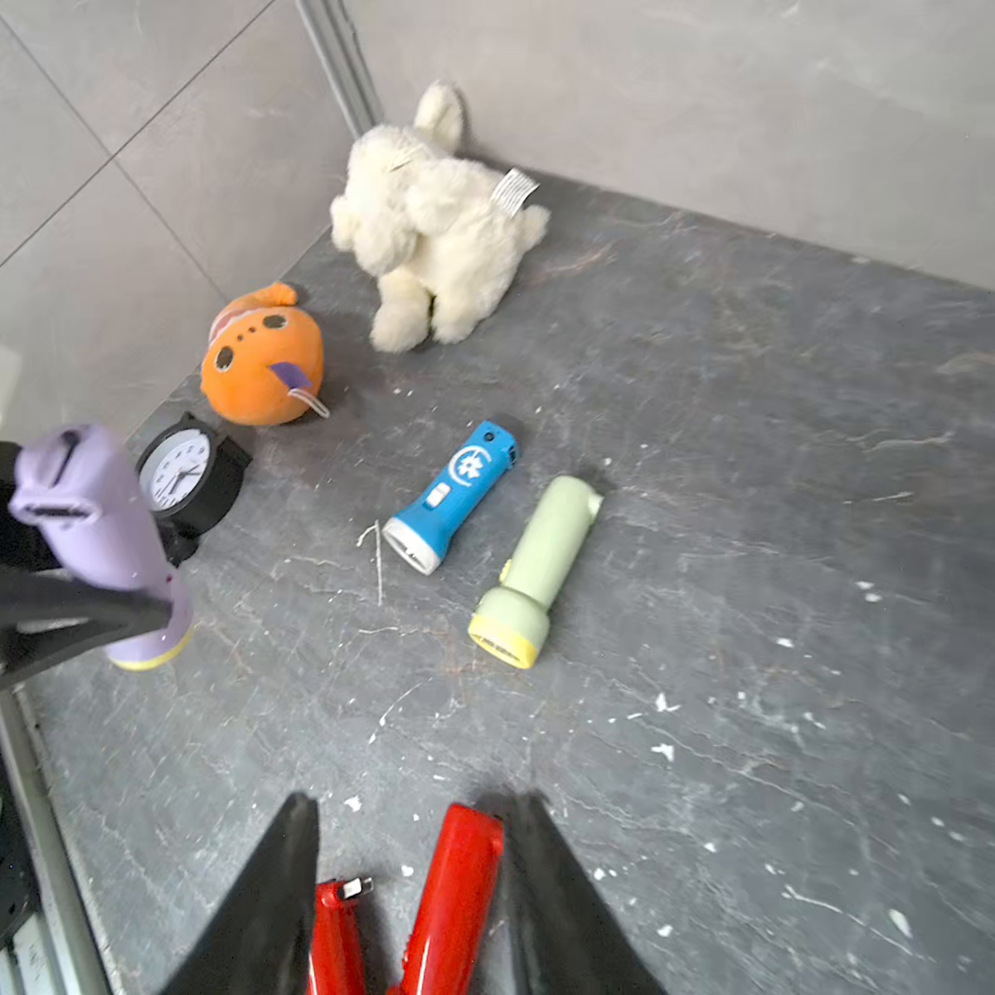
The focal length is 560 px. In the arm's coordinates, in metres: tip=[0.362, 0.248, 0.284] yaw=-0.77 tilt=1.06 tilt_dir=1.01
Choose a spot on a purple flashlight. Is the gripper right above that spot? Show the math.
Purple flashlight: pixel (98, 517)
Where the gripper would land: (581, 856)
Gap right in the image ≈ -0.127 m
Gap up in the image ≈ 0.090 m
Image right, in the arm's axes = (cos(yaw), sin(yaw)) = (cos(-0.77), sin(-0.77)) = (0.718, -0.696)
Image up, in the arm's axes = (-sin(yaw), cos(yaw)) = (0.696, 0.718)
Move = gap right * image right + gap up * image up = -0.127 * (0.718, -0.696) + 0.090 * (0.696, 0.718) = (-0.029, 0.153) m
New position = tip + move = (0.362, 0.248) + (-0.029, 0.153) = (0.333, 0.401) m
Distance to move = sqrt((-0.029)^2 + 0.153^2) = 0.156 m
Lined up (within 0.02 m)? 0.156 >= 0.02, so no
